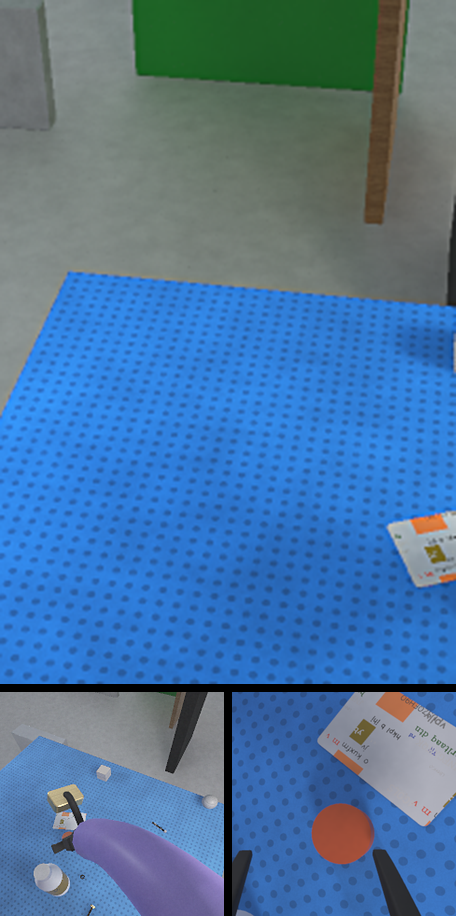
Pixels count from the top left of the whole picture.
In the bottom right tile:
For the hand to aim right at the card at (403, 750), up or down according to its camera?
up
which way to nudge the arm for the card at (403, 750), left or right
right
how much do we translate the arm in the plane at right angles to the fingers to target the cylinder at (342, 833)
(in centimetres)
1.6 right, 0.0 up
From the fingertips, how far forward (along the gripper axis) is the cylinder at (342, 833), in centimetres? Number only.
1.4
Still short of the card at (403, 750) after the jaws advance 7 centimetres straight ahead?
no
